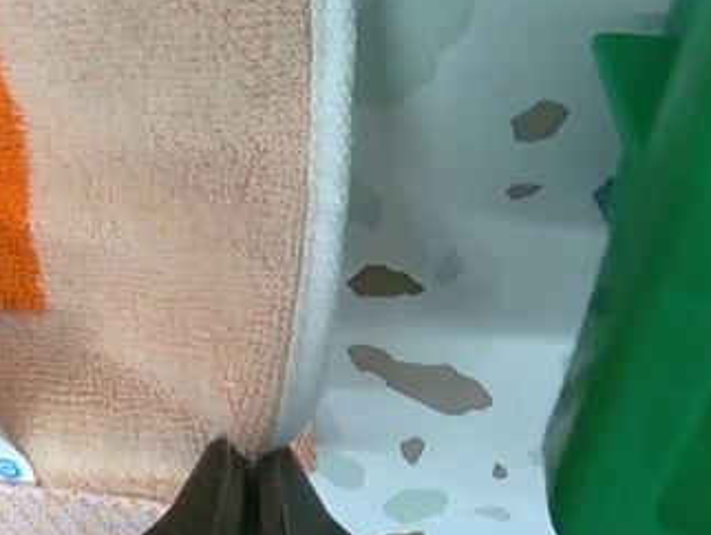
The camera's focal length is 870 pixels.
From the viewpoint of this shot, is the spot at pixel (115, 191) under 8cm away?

no

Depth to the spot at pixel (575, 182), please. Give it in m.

about 0.147m

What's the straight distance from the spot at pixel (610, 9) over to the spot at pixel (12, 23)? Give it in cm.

about 8.6cm

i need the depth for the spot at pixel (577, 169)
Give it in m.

about 0.146m

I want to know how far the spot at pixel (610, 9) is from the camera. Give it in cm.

about 13.0cm

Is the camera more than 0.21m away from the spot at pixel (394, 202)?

no

